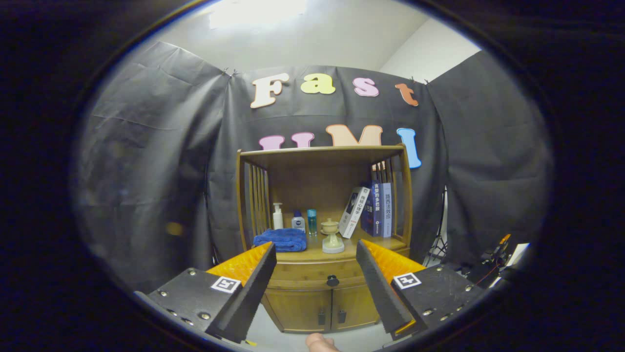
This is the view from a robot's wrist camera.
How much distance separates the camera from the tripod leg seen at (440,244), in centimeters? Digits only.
98.8
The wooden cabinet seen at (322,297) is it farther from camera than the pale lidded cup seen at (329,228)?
No
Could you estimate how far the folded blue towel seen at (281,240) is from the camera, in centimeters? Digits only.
50.2
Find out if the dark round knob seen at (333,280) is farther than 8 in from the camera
Yes
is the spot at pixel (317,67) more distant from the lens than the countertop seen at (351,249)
Yes
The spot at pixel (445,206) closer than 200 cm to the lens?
Yes
